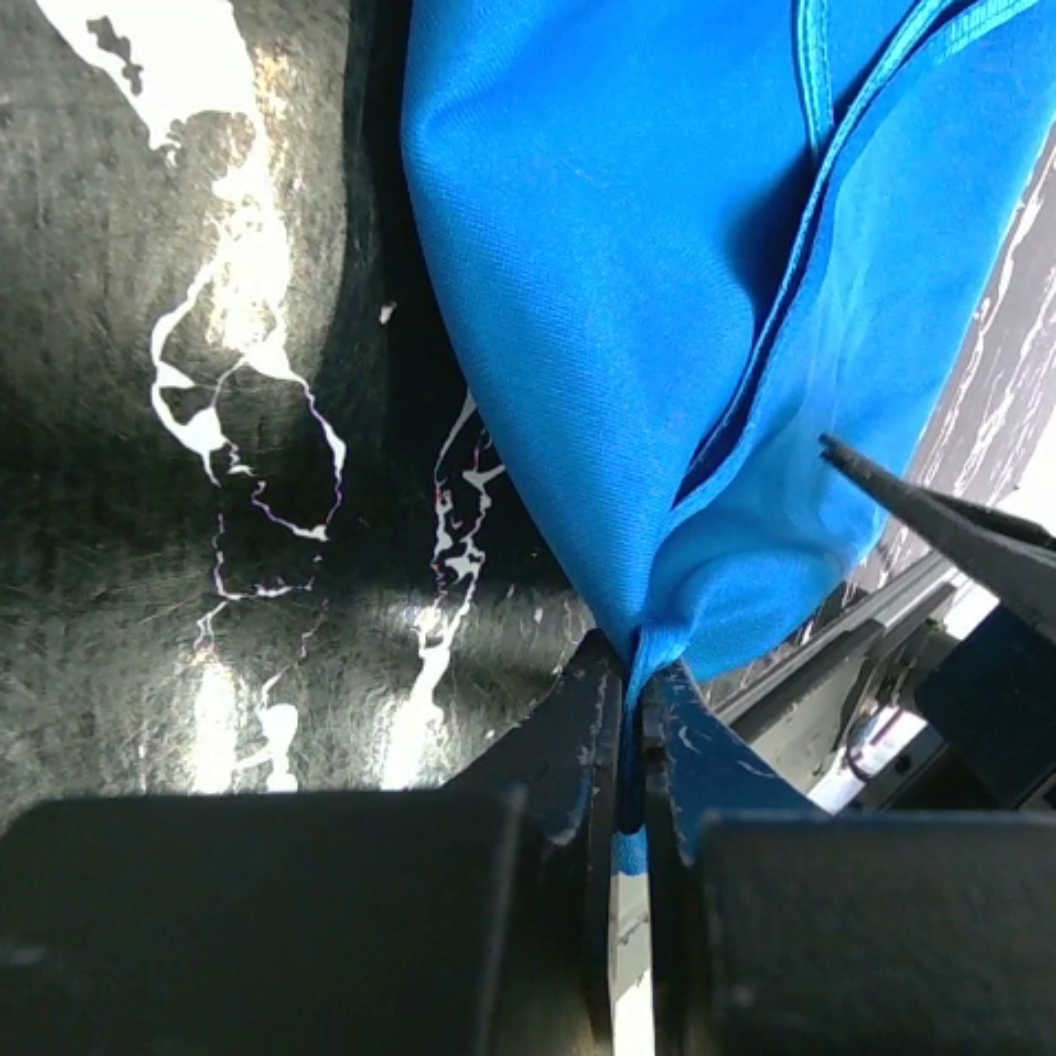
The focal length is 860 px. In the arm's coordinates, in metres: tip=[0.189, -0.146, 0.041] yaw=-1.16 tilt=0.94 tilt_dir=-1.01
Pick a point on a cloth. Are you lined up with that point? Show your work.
Cloth: at (713, 219)
Going straight down, the gripper lands at: (492, 560)
Gap right in the image ≈ 0.062 m
Gap up in the image ≈ 0.048 m
Image right, in the arm's axes = (cos(yaw), sin(yaw)) = (cos(-1.16), sin(-1.16)) = (0.399, -0.917)
Image up, in the arm's axes = (-sin(yaw), cos(yaw)) = (0.917, 0.399)
Move = gap right × image right + gap up × image up = 0.062 × (0.399, -0.917) + 0.048 × (0.917, 0.399) = (0.069, -0.038) m
Goal = tip + move = (0.189, -0.146) + (0.069, -0.038) = (0.258, -0.184) m
Length of the move = √(0.069² + (-0.038)²) = 0.079 m
Lined up (within 0.02 m)? 0.079 ≥ 0.02, so no
